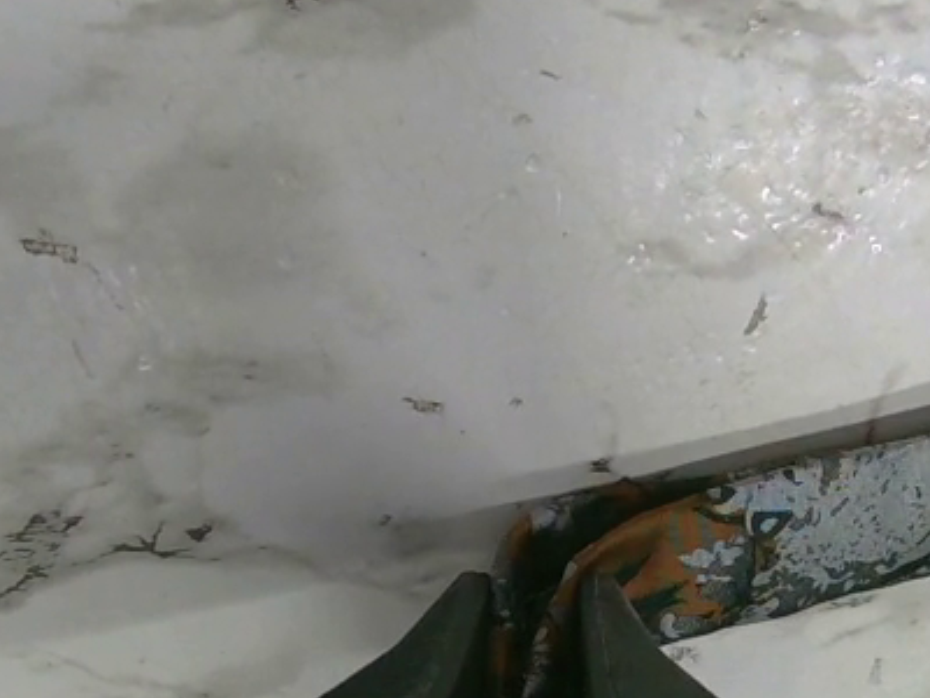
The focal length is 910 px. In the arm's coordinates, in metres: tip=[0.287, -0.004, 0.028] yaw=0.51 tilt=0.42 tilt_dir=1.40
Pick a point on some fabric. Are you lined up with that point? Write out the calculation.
Fabric: pixel (728, 550)
Where the gripper would land: (538, 594)
Gap right in the image ≈ 0.036 m
Gap up in the image ≈ -0.002 m
Image right, in the arm's axes = (cos(yaw), sin(yaw)) = (cos(0.51), sin(0.51)) = (0.873, 0.488)
Image up, in the arm's axes = (-sin(yaw), cos(yaw)) = (-0.488, 0.873)
Move = gap right × image right + gap up × image up = 0.036 × (0.873, 0.488) + (-0.002) × (-0.488, 0.873) = (0.032, 0.016) m
Goal = tip + move = (0.287, -0.004) + (0.032, 0.016) = (0.319, 0.012) m
Distance to move = √(0.032² + 0.016²) = 0.036 m
Lined up (within 0.02 m)? 0.036 ≥ 0.02, so no
